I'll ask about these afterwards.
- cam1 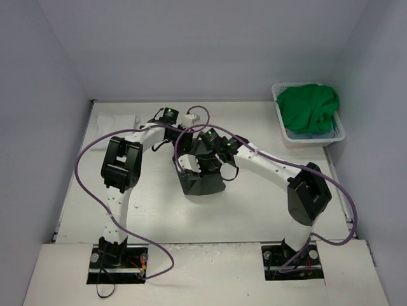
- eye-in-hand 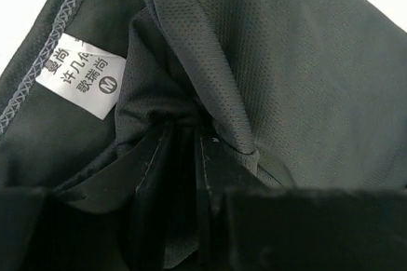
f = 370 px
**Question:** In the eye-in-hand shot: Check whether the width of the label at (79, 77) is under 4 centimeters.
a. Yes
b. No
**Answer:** a

